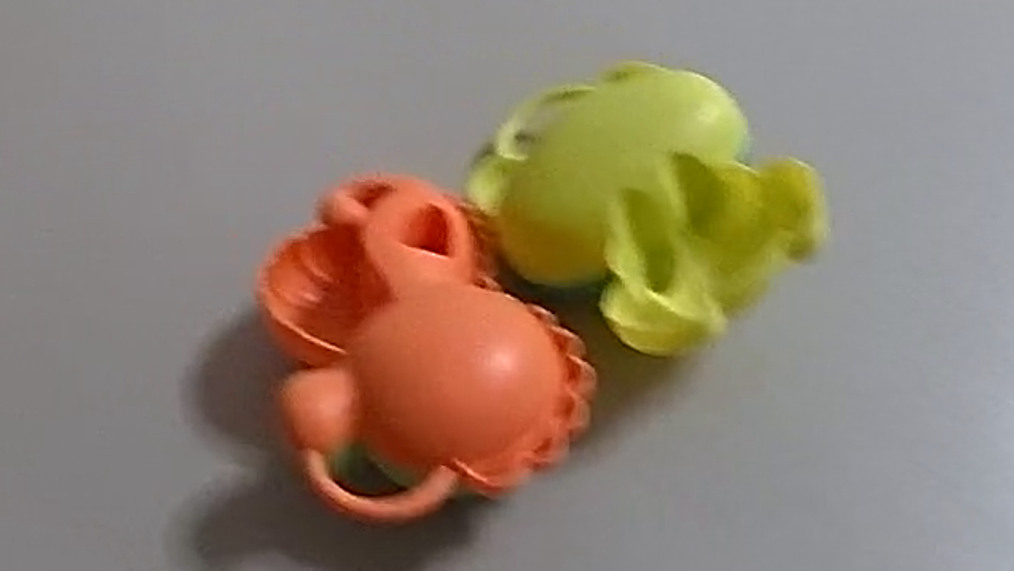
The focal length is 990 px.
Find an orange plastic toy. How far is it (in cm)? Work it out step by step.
Pixel: (431, 370)
Opposite edges: (295, 448), (493, 284)
Span in pixels = sqrt((493 - 295)**2 + (448 - 284)**2) = 257 px
Real span ~ 4.4 cm
Depth = focal length * real span / span in pixels = 990 * 4.4 / 257 = 16.9 cm
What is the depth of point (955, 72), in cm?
23.9
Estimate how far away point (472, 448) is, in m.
0.158
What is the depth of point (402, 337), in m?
0.160
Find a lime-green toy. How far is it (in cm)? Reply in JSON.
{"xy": [617, 184], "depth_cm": 17.9}
